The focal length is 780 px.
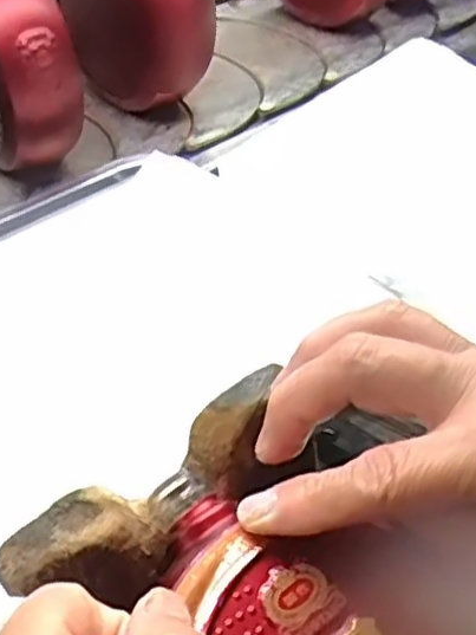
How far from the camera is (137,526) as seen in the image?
0.256 meters

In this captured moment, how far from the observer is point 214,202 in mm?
569

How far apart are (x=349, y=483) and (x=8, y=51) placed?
0.403 m

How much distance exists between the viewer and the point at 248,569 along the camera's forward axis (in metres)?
0.225

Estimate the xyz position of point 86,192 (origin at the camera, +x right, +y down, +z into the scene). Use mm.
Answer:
(-100, -81, 530)

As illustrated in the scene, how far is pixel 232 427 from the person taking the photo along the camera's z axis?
0.875 ft

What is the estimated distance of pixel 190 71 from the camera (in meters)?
0.647

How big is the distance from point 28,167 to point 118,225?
0.089 metres

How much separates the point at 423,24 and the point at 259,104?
8.29 inches

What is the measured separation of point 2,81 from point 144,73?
16.7 cm

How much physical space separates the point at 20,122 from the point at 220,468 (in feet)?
1.167

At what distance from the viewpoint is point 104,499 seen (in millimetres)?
247

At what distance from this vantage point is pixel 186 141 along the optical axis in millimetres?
637

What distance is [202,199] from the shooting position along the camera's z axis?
0.557 metres

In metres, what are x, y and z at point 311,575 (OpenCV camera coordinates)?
(0.022, 0.077, 0.227)

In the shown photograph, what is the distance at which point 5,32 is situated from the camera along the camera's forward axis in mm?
507

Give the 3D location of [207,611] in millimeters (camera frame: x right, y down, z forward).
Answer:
(-9, 84, 214)

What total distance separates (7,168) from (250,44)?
0.286 metres
